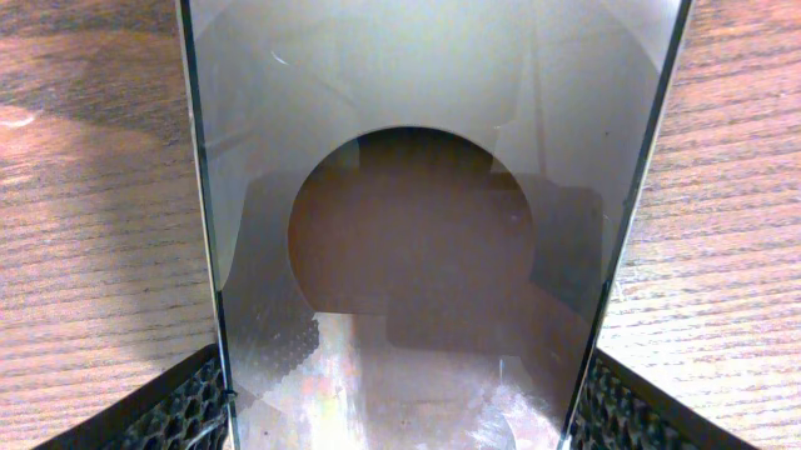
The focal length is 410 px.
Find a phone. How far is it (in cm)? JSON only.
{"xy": [423, 135], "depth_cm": 7.5}
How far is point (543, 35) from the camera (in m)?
0.069
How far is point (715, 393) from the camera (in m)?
0.099
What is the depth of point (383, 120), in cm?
7.4
